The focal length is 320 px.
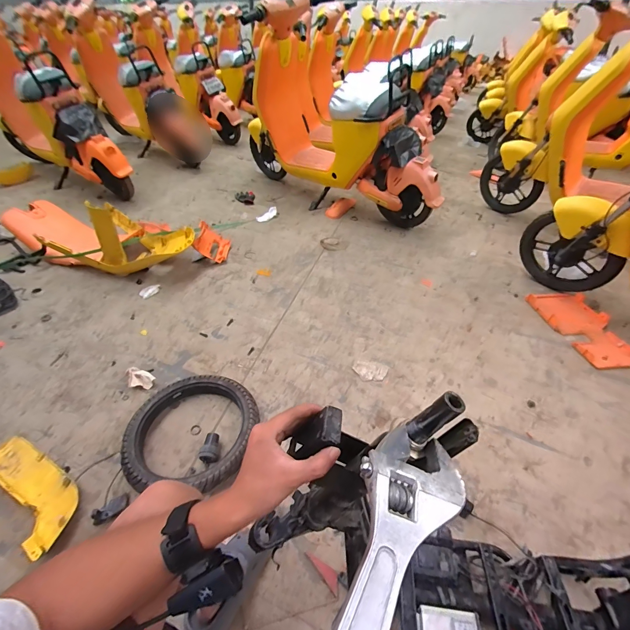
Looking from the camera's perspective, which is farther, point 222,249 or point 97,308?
point 222,249

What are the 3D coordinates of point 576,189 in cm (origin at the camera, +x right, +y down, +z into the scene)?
(144.1, -69.2, 178.6)

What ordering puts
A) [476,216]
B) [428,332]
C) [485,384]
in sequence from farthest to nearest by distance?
[476,216] → [428,332] → [485,384]

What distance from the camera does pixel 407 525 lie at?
26.1cm

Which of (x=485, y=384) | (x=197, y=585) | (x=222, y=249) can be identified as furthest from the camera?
(x=222, y=249)

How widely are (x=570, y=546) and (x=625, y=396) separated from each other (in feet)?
1.941

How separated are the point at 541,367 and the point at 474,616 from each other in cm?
83.0

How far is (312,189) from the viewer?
7.651ft

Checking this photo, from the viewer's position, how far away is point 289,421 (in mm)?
369

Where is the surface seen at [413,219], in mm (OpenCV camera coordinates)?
(565, -552, 1869)

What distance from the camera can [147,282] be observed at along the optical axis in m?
1.442

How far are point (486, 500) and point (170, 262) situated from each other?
1.512 metres

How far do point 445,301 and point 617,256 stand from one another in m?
0.646

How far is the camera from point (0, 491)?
0.789 metres

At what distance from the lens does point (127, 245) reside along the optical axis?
1.512m

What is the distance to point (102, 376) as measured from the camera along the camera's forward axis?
41.38 inches

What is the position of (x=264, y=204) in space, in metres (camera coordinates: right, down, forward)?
(-0.329, -0.726, 2.124)

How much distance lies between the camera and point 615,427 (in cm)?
98.8

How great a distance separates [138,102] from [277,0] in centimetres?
128.2

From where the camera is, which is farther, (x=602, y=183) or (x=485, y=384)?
(x=602, y=183)

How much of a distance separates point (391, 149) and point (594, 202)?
0.867 meters

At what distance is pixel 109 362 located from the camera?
1.096 metres

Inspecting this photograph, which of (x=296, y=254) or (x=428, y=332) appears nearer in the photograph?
(x=428, y=332)
